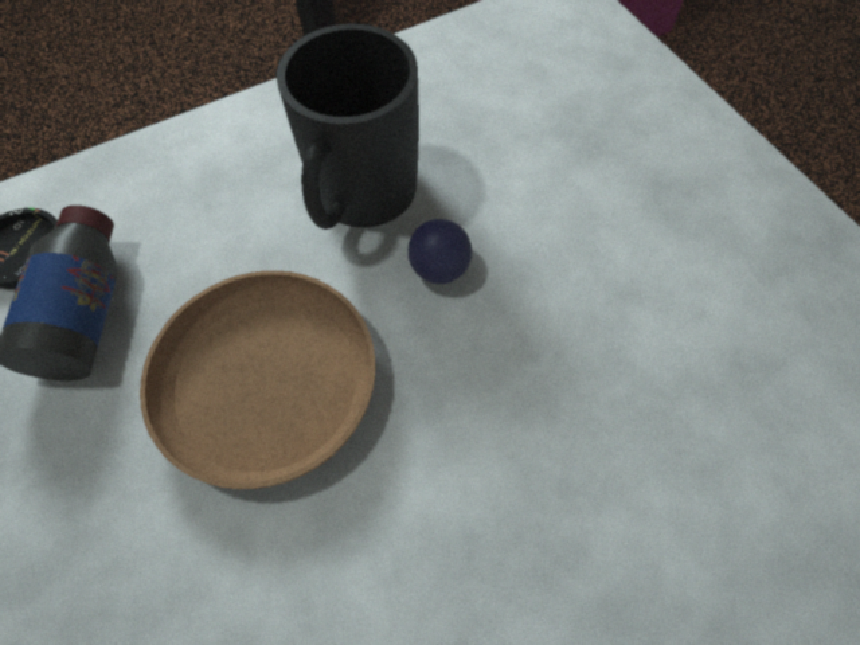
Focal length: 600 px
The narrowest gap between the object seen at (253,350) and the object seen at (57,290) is 3.2 centimetres.
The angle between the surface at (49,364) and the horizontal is 90°.
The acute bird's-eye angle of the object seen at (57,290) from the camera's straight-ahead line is 0°.
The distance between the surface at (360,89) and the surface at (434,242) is 11.9 centimetres.
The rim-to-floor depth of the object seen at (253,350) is 1.7 centimetres.
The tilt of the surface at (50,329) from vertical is 59°.
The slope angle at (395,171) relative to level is 88°.
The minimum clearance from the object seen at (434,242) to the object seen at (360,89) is 2.8 centimetres.
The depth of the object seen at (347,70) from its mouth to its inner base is 9.5 centimetres.
